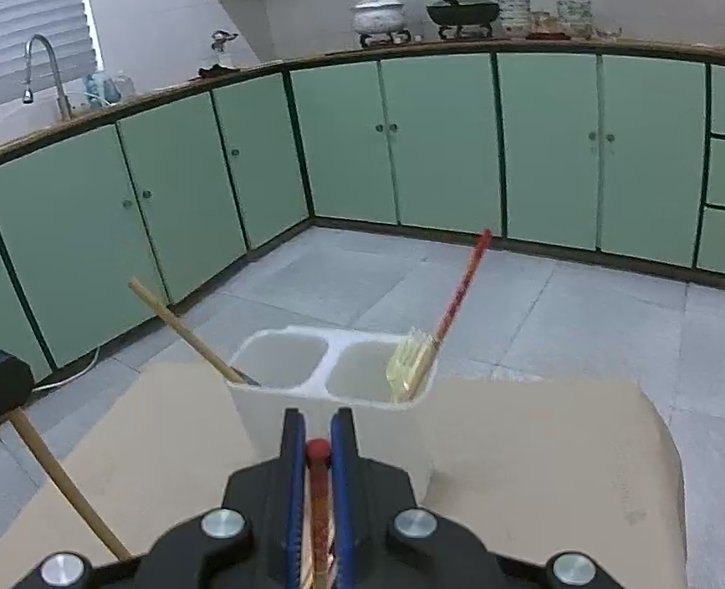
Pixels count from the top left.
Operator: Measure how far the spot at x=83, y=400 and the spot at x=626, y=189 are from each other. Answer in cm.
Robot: 186.0 cm
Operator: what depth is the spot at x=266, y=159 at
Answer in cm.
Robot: 207.0 cm
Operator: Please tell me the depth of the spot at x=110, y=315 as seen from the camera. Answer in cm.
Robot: 156.6 cm
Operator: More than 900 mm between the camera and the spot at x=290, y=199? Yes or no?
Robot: yes
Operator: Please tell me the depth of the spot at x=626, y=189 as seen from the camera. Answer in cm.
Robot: 151.5 cm
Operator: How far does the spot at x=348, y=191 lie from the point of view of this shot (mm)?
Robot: 2203 mm
